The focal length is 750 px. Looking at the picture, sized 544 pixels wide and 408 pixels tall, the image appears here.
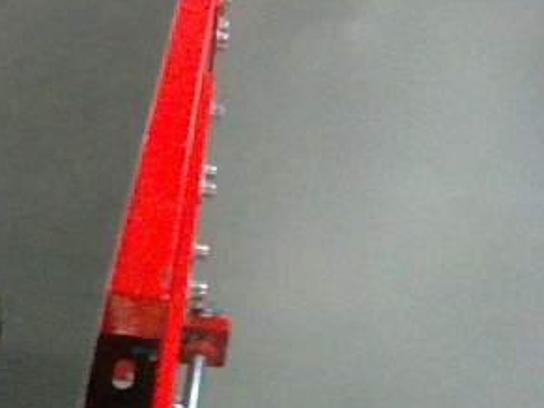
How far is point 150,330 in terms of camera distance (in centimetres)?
36.6

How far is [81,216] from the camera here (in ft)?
1.327

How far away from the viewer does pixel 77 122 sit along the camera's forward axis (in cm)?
47.3

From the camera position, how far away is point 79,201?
0.414 meters

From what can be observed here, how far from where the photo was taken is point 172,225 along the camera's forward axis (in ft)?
1.351

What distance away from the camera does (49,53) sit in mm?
535

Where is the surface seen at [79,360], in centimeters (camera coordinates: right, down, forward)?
(-8.6, 6.9, 33.5)

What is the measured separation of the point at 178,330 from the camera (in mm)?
352

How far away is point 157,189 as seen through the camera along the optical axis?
0.432 m

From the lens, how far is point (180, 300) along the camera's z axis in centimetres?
36.7
